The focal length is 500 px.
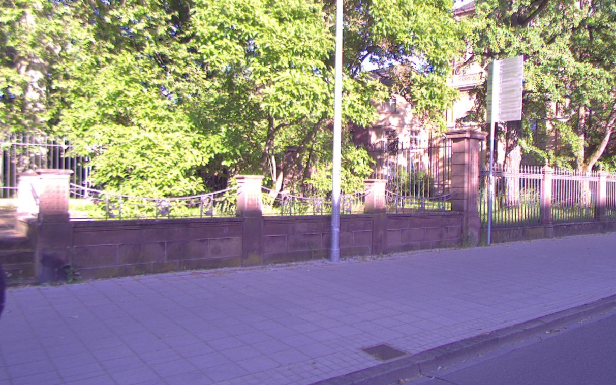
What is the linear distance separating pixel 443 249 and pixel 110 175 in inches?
307

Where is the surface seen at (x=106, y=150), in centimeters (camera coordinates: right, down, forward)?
(-391, -80, 1019)

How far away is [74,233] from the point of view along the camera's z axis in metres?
7.17

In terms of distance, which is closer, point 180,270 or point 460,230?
point 180,270

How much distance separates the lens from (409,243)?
36.1 ft

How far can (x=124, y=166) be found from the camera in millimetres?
11376

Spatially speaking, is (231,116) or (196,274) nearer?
(196,274)

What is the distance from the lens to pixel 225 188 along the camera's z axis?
8.64 metres

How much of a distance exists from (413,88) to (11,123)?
14781mm

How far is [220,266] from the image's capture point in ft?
27.6

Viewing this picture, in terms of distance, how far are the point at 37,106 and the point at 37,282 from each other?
60.7 ft

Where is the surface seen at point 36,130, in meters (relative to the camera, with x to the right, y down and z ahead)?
(-10.15, -2.26, 19.80)

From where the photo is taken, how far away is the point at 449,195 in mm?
12805

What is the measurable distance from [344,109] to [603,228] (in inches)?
457

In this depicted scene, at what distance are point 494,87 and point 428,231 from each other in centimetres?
396

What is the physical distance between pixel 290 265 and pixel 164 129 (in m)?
4.58

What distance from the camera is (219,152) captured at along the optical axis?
39.0 feet

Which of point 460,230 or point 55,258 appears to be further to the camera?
point 460,230

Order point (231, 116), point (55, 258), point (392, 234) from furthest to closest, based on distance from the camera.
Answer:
1. point (231, 116)
2. point (392, 234)
3. point (55, 258)

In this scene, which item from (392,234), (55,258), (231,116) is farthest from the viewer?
(231,116)

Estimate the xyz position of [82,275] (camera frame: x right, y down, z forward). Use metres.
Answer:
(-3.10, 1.10, 7.23)

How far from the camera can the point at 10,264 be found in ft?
23.7

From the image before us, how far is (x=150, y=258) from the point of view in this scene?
7774 mm
